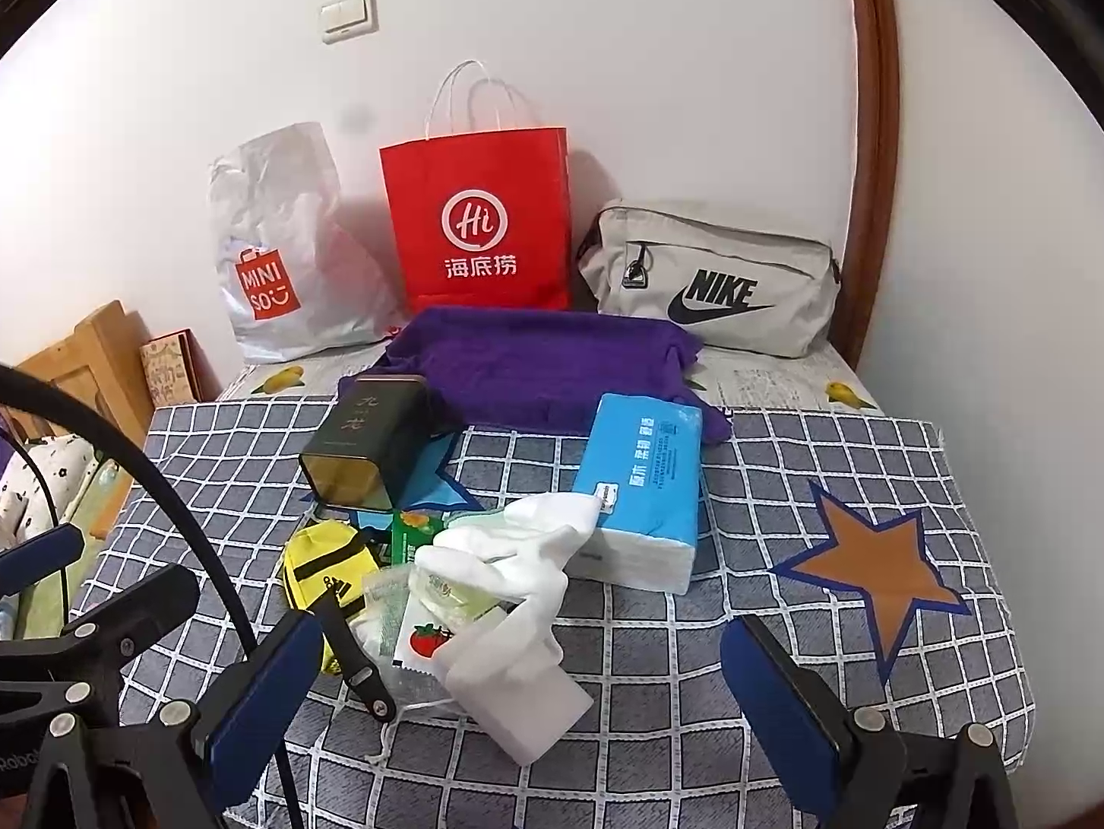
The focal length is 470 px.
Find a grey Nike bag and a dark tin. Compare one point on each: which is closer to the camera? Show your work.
Grey Nike bag: pixel (711, 284), depth ≈ 51.8 cm
Dark tin: pixel (369, 451), depth ≈ 35.0 cm
Compare the depths: 35.0 < 51.8
Closer: dark tin
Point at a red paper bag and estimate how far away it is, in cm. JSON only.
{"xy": [476, 223], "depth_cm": 53.1}
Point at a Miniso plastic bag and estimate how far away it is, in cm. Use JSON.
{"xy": [286, 253], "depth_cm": 47.7}
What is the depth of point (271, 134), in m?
0.37
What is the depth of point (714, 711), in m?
0.23
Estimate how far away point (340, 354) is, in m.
0.61
